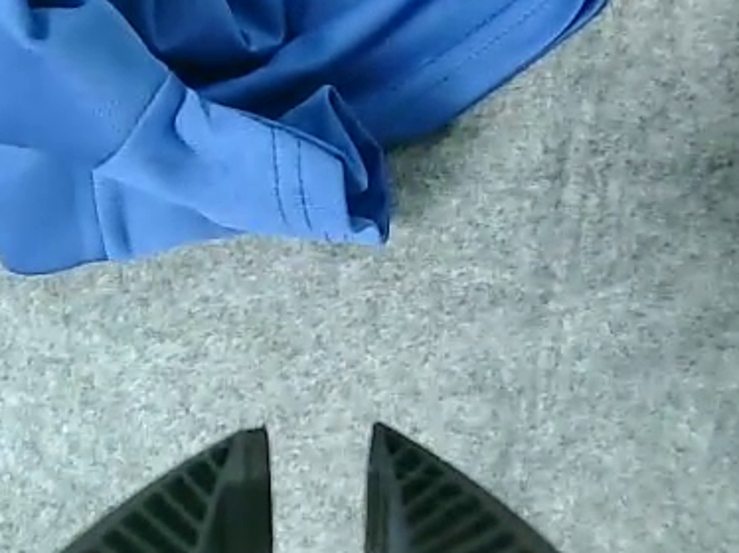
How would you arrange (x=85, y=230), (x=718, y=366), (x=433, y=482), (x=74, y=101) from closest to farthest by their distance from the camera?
(x=433, y=482), (x=74, y=101), (x=718, y=366), (x=85, y=230)

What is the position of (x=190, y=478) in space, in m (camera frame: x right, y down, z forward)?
(-0.024, 0.027, 0.118)

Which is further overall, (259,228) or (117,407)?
(117,407)

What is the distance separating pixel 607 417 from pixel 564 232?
56mm

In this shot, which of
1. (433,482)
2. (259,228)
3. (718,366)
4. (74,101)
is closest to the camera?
(433,482)

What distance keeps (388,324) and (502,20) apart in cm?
9.7

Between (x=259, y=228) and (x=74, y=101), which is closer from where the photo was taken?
(x=74, y=101)

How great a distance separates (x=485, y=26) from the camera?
26.8 centimetres

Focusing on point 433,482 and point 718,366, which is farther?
point 718,366

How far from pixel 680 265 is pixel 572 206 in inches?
1.36

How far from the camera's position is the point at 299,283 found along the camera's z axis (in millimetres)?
286

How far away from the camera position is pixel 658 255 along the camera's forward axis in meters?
0.261

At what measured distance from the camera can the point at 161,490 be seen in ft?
0.373

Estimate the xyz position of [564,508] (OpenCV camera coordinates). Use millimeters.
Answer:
(57, 68, 264)

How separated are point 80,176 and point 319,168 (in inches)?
4.36

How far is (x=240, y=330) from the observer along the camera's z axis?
0.953 ft

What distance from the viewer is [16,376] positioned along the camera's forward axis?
1.020 ft

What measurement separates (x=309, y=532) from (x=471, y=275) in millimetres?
97

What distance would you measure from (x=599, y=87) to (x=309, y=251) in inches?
3.94

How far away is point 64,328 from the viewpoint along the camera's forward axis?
307 mm

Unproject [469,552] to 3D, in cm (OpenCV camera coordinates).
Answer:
(1.1, 3.2, 10.2)

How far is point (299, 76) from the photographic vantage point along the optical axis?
26.4cm

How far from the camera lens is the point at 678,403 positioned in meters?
0.258
